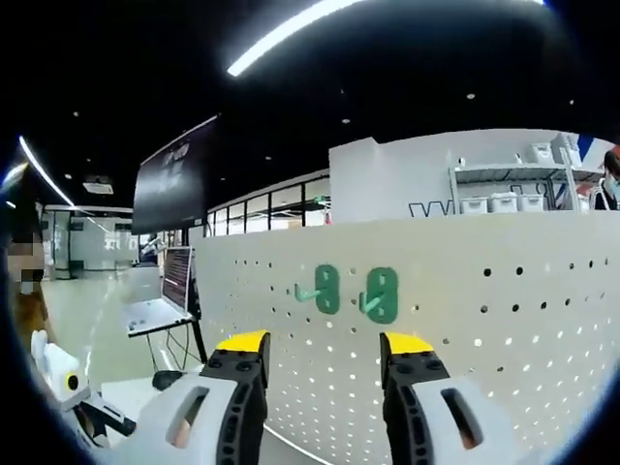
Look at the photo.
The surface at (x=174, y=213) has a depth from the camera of 21.1 inches.
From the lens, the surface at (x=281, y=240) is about 8.4 inches away.
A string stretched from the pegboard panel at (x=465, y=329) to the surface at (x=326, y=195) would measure 141.7 inches.
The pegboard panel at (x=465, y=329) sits 4.2 inches from the camera.
